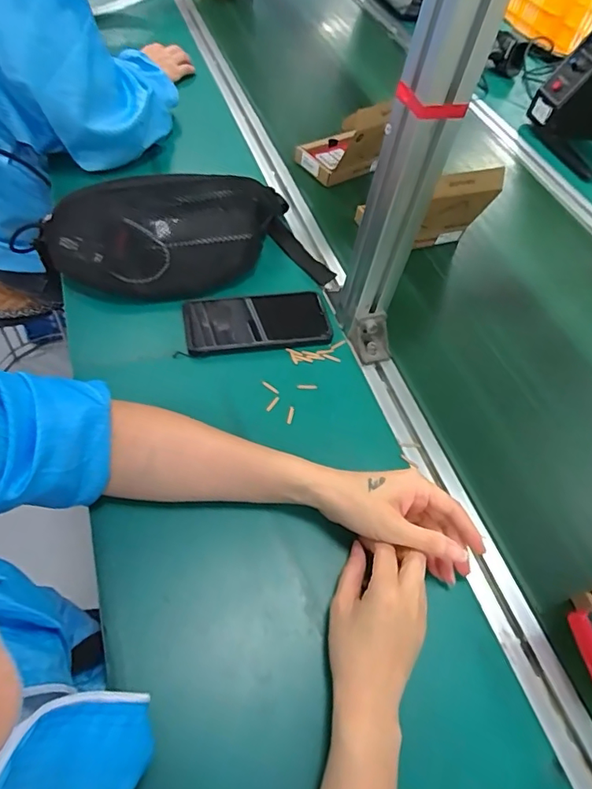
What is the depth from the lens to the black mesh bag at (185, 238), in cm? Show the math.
Opposite edges: (37, 248), (287, 227)
Physical span across the view ≈ 29.3 cm
Span in pixels = sqrt((287 - 37)^2 + (248 - 227)^2) = 251 px
Focal length ≈ 500 px
Depth = focal length * physical span / span in pixels = 500 * 29.3 / 251 = 58.4 cm
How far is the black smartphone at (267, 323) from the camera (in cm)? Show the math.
Opposite edges: (184, 331), (328, 317)
Physical span across the view ≈ 16.4 cm
Span in pixels = sqrt((328 - 184)^2 + (331 - 317)^2) = 145 px
Depth = focal length * physical span / span in pixels = 500 * 16.4 / 145 = 56.6 cm
